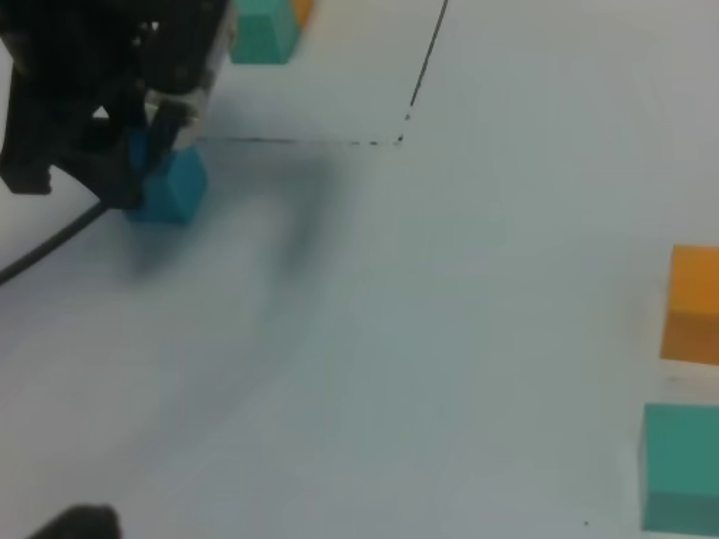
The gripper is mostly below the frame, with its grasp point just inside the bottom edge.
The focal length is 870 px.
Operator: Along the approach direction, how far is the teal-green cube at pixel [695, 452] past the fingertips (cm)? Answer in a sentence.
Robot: Counting only the direction the gripper points, the teal-green cube at pixel [695, 452] is ahead of the jaw tips by 19.8 centimetres.
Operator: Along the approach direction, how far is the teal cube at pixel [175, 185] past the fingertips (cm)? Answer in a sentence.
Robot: Counting only the direction the gripper points, the teal cube at pixel [175, 185] is ahead of the jaw tips by 38.0 centimetres.
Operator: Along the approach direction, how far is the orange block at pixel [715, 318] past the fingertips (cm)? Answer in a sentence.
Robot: Counting only the direction the gripper points, the orange block at pixel [715, 318] is ahead of the jaw tips by 25.4 centimetres.
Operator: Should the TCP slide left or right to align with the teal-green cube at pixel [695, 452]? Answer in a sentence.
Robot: To center on the teal-green cube at pixel [695, 452], the arm must translate right.
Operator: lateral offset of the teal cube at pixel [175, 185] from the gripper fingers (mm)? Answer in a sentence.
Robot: Centering the tool tip on the teal cube at pixel [175, 185] calls for a sideways translation of 115 millimetres left.
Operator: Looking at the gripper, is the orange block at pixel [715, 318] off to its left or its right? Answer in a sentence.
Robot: For alignment with the orange block at pixel [715, 318], the direction of travel is right.
